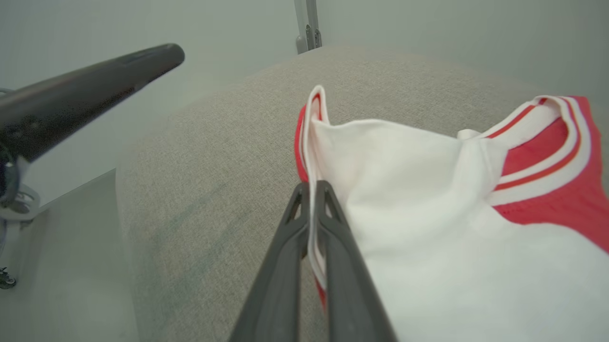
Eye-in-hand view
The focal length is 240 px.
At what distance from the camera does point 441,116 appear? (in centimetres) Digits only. 23.6
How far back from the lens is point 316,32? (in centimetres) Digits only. 99.4
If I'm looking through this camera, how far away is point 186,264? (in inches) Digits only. 7.4
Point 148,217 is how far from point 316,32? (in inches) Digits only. 40.0
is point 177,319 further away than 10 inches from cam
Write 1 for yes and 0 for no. 0
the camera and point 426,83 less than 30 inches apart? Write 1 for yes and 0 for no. 1
